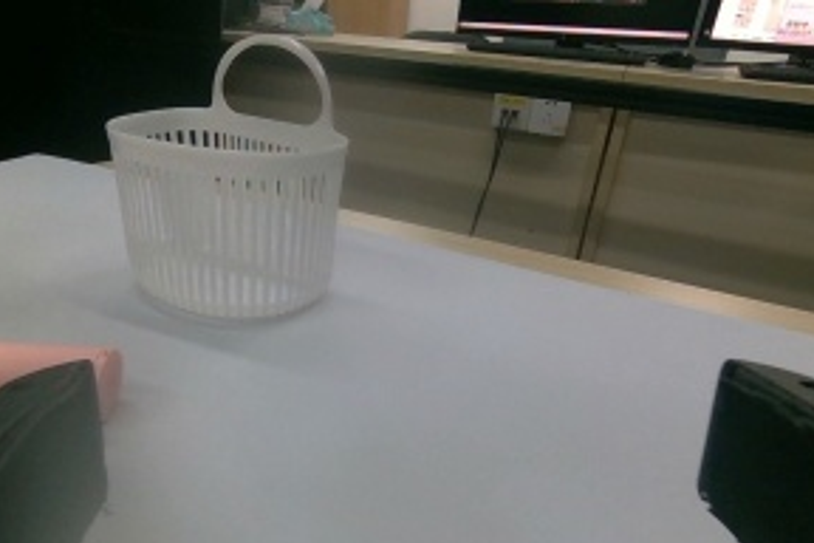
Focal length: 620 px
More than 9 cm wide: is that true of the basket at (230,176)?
yes
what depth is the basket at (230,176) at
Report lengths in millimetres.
approx. 298 mm
